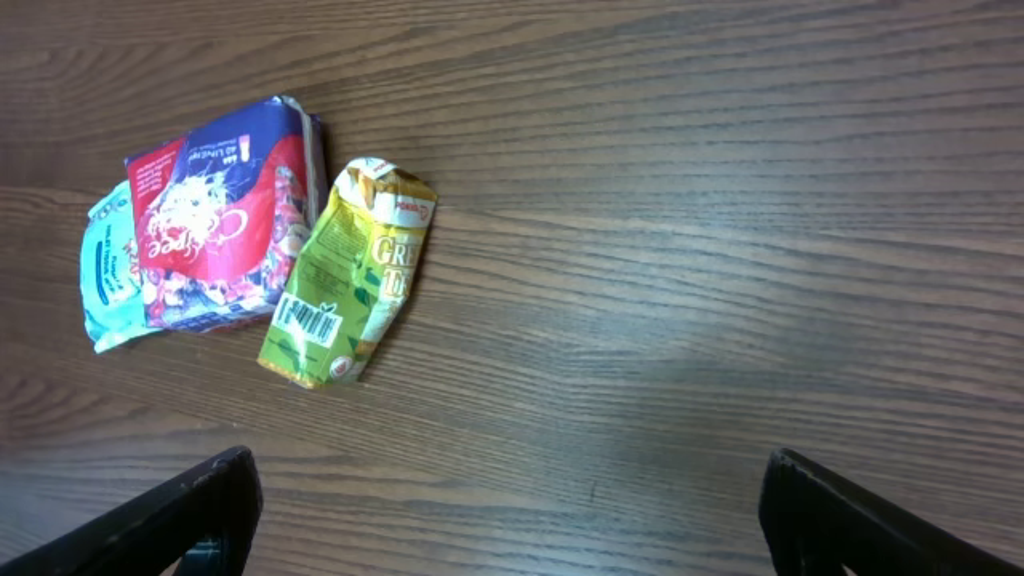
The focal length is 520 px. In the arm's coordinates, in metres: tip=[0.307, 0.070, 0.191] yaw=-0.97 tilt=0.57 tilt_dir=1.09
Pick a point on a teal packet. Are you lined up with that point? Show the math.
Teal packet: pixel (108, 280)
Where the gripper would land: (612, 372)
Offset right in the picture ≈ -0.343 m
Offset up in the picture ≈ 0.053 m
Picture right, in the arm's axes = (cos(yaw), sin(yaw)) = (cos(-0.97), sin(-0.97)) = (0.565, -0.825)
Picture up, in the arm's axes = (-sin(yaw), cos(yaw)) = (0.825, 0.565)
Move = offset right · picture right + offset up · picture up = -0.343 · (0.565, -0.825) + 0.053 · (0.825, 0.565) = (-0.150, 0.313) m
Target = tip + move = (0.307, 0.070) + (-0.150, 0.313) = (0.157, 0.383) m
Length of the move = √((-0.150)² + 0.313²) = 0.347 m
Lined up (within 0.02 m)? 0.347 ≥ 0.02, so no
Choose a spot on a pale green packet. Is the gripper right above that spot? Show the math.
Pale green packet: pixel (349, 280)
Where the gripper would land: (612, 372)
Offset right in the picture ≈ -0.147 m
Offset up in the picture ≈ 0.050 m
Picture right, in the arm's axes = (cos(yaw), sin(yaw)) = (cos(-0.97), sin(-0.97)) = (0.565, -0.825)
Picture up, in the arm's axes = (-sin(yaw), cos(yaw)) = (0.825, 0.565)
Move = offset right · picture right + offset up · picture up = -0.147 · (0.565, -0.825) + 0.050 · (0.825, 0.565) = (-0.042, 0.150) m
Target = tip + move = (0.307, 0.070) + (-0.042, 0.150) = (0.265, 0.220) m
Length of the move = √((-0.042)² + 0.150²) = 0.156 m
Lined up (within 0.02 m)? 0.156 ≥ 0.02, so no
